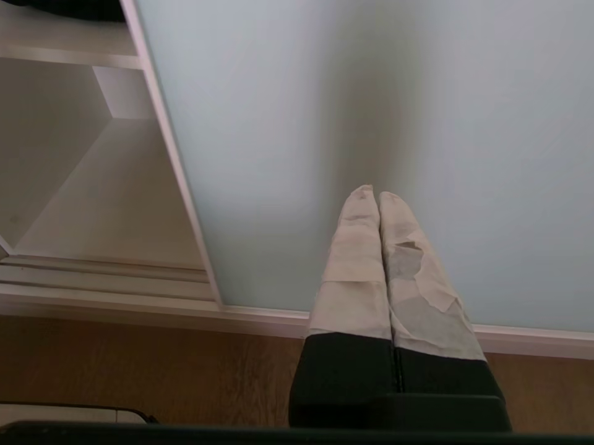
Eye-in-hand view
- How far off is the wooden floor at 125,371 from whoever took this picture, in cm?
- The camera is 84.3 centimetres from the wooden floor at 125,371.
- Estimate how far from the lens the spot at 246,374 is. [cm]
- Estimated at 83.0 centimetres.
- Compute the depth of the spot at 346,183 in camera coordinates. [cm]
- Somewhere near 53.5 centimetres.
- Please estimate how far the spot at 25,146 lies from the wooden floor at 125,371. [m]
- roughly 0.547 metres
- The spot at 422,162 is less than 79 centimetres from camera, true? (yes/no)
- yes
